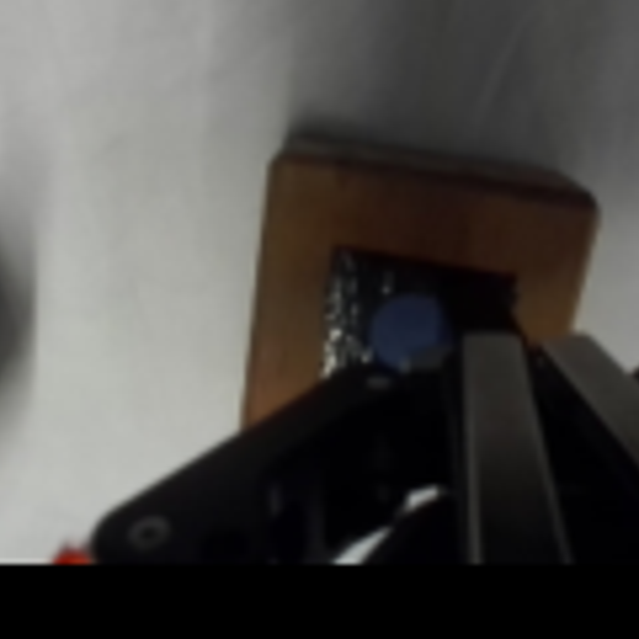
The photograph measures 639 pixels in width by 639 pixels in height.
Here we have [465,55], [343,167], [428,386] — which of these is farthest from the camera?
[465,55]

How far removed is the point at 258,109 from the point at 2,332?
0.388 ft

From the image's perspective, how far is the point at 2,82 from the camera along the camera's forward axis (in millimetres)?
195

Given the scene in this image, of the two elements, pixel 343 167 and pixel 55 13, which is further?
pixel 55 13

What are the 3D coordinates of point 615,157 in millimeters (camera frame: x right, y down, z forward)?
(92, -50, 191)

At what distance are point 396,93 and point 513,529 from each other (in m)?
0.15

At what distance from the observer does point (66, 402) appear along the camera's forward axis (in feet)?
0.78

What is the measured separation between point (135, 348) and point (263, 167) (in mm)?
78

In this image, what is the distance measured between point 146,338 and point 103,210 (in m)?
0.05

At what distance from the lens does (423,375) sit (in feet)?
0.39

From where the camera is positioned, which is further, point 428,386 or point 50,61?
point 50,61

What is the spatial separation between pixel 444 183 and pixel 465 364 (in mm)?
66

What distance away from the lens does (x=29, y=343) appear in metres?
0.23

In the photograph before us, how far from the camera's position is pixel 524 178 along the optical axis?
6.64 inches

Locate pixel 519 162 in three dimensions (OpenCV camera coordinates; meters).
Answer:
(0.062, -0.049, 0.193)

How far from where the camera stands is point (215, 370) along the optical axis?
22.8 centimetres

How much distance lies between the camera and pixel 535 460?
86 mm

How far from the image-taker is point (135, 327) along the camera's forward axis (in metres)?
0.22

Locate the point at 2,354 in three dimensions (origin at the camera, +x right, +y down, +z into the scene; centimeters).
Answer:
(-10.9, 1.1, 23.1)

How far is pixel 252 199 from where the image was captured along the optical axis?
8.04 inches

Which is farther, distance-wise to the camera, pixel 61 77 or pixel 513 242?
pixel 61 77

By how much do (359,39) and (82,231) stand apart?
0.11m

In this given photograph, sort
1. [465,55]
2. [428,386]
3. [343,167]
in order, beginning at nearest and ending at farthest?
[428,386], [343,167], [465,55]
